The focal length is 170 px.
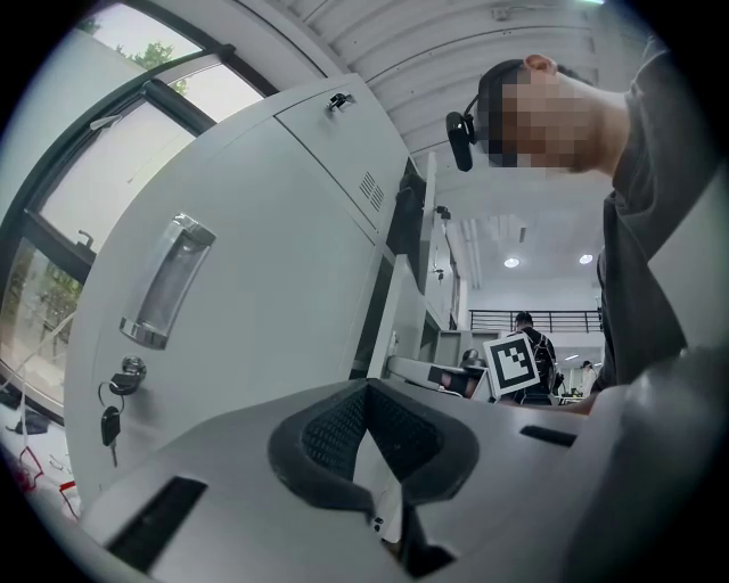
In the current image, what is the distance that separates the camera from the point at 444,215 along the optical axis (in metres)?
0.368

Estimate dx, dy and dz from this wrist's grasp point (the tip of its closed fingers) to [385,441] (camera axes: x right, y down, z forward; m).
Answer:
(0.006, 0.032, -0.029)

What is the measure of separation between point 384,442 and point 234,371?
0.146m

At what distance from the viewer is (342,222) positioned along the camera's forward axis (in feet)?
0.839

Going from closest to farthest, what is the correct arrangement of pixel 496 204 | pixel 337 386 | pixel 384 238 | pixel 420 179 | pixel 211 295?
pixel 337 386, pixel 211 295, pixel 384 238, pixel 420 179, pixel 496 204

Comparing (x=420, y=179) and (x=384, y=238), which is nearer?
(x=384, y=238)

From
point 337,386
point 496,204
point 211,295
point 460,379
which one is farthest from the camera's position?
point 496,204

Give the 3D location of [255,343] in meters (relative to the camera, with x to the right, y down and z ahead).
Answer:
(-0.107, 0.052, 0.155)

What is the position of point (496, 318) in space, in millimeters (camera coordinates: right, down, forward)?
(4518, 873, 4912)

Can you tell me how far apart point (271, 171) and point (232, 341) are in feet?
0.625

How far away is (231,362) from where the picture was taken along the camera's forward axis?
5.31 inches

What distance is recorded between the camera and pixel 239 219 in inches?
5.63

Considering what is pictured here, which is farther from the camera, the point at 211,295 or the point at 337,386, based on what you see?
the point at 211,295

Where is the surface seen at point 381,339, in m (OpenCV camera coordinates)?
(0.028, 0.069, 0.245)

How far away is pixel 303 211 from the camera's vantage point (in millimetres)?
202

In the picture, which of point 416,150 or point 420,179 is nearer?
point 420,179

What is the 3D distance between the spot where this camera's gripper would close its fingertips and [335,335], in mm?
138

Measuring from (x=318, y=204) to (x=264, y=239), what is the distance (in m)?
0.096

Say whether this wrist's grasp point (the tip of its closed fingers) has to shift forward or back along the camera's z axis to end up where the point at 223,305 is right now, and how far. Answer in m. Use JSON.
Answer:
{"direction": "forward", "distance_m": 0.023}

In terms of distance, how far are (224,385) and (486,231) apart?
5389 millimetres

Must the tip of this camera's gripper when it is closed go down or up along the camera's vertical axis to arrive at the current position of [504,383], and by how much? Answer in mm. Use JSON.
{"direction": "down", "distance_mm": 48}

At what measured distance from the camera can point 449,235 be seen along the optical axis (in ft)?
13.907

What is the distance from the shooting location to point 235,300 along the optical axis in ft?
0.465

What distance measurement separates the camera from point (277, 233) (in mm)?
176

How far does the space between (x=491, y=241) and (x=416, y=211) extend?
16.854 ft

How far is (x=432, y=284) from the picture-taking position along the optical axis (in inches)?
23.90
